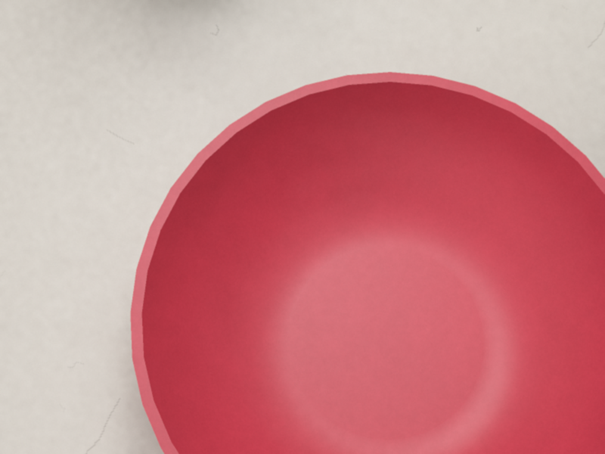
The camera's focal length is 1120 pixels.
Determine the distance from the spot at [519, 421] to the bowl @ [377, 280]. Answer: approximately 57 mm
Depth of the bowl @ [377, 280] from the viewer? Answer: approximately 330 mm
Report the depth value at the spot at [520, 147]. Answer: approximately 317 mm
